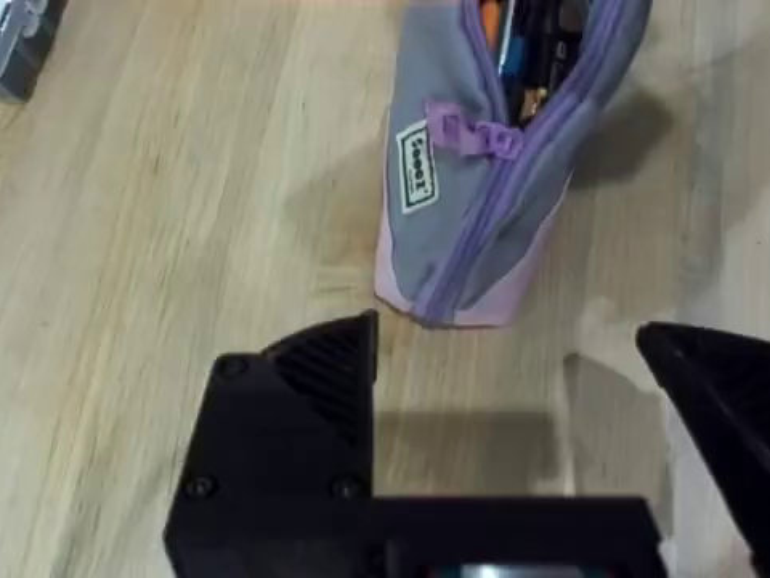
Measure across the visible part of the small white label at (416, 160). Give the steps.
True size ≈ 3.9 cm
Edge pixels: (414, 124), (420, 208)
Size in the image = √((420 - 414)² + (208 - 124)²) = 84 px
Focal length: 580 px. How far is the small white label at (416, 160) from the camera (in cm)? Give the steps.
Depth = focal length × true size / size in the image = 580 × 3.9 / 84 = 26.9 cm
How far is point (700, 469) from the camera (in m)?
0.275
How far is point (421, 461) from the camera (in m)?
0.279
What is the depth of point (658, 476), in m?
0.275
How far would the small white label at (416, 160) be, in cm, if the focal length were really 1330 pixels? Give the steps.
Depth = focal length × true size / size in the image = 1330 × 3.9 / 84 = 61.8 cm
